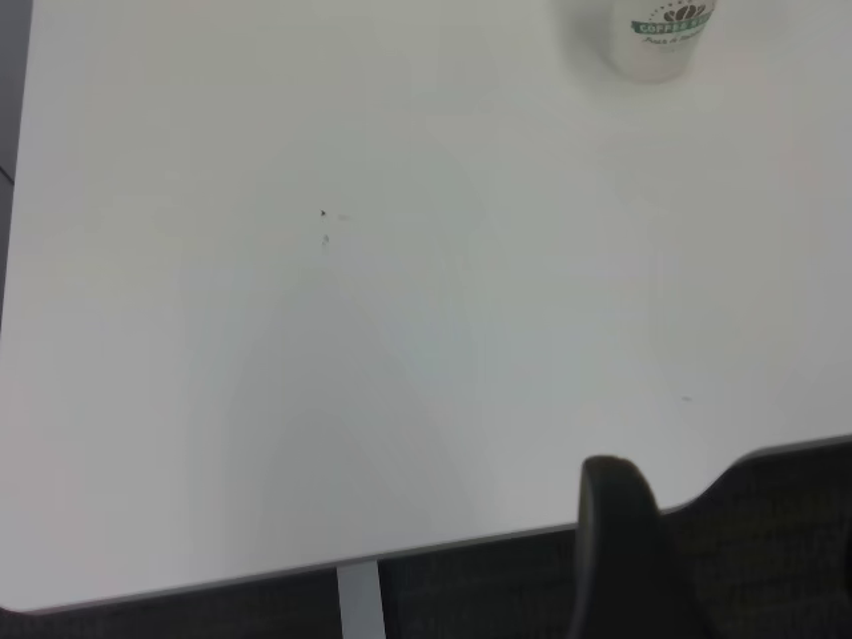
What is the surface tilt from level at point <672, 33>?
87°
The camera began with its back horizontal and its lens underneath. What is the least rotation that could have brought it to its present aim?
26°
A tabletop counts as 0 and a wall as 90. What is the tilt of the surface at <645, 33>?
85°
